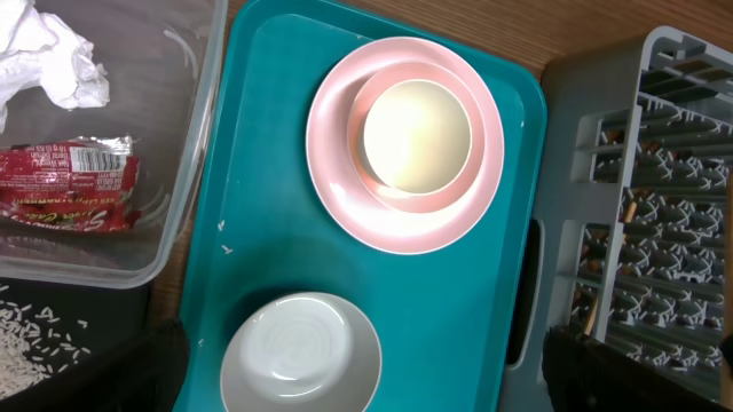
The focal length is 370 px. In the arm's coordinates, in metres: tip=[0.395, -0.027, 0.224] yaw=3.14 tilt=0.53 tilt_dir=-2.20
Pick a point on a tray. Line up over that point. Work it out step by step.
Tray: pixel (433, 296)
Where the gripper would land: (278, 237)
Error right in the picture ≈ 0.145 m
Error up in the picture ≈ -0.062 m
Picture right, in the arm's axes = (cos(yaw), sin(yaw)) = (cos(3.14), sin(3.14)) = (-1.000, 0.002)
Picture up, in the arm's axes = (-sin(yaw), cos(yaw)) = (-0.002, -1.000)
Move = error right × picture right + error up × picture up = 0.145 × (-1.000, 0.002) + (-0.062) × (-0.002, -1.000) = (-0.145, 0.062) m
Goal = tip + move = (0.395, -0.027) + (-0.145, 0.062) = (0.250, 0.035) m
Distance to move = √((-0.145)² + 0.062²) = 0.158 m
Lined up to begin with (within 0.02 m)? 0.158 ≥ 0.02, so no
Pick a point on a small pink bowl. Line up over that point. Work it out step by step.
Small pink bowl: pixel (414, 70)
Where the gripper would land: (278, 237)
Error right in the picture ≈ 0.097 m
Error up in the picture ≈ 0.133 m
Picture right, in the arm's axes = (cos(yaw), sin(yaw)) = (cos(3.14), sin(3.14)) = (-1.000, 0.002)
Picture up, in the arm's axes = (-sin(yaw), cos(yaw)) = (-0.002, -1.000)
Move = error right × picture right + error up × picture up = 0.097 × (-1.000, 0.002) + 0.133 × (-0.002, -1.000) = (-0.097, -0.133) m
Goal = tip + move = (0.395, -0.027) + (-0.097, -0.133) = (0.298, -0.160) m
Distance to move = √((-0.097)² + (-0.133)²) = 0.165 m
Lined up to begin with (within 0.02 m)? 0.165 ≥ 0.02, so no
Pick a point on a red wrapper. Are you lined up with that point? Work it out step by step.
Red wrapper: pixel (67, 179)
Where the gripper would land: (278, 237)
Error right in the picture ≈ -0.143 m
Error up in the picture ≈ 0.046 m
Picture right, in the arm's axes = (cos(yaw), sin(yaw)) = (cos(3.14), sin(3.14)) = (-1.000, 0.002)
Picture up, in the arm's axes = (-sin(yaw), cos(yaw)) = (-0.002, -1.000)
Move = error right × picture right + error up × picture up = -0.143 × (-1.000, 0.002) + 0.046 × (-0.002, -1.000) = (0.143, -0.046) m
Goal = tip + move = (0.395, -0.027) + (0.143, -0.046) = (0.538, -0.073) m
Distance to move = √(0.143² + (-0.046)²) = 0.150 m
Lined up (within 0.02 m)? 0.150 ≥ 0.02, so no
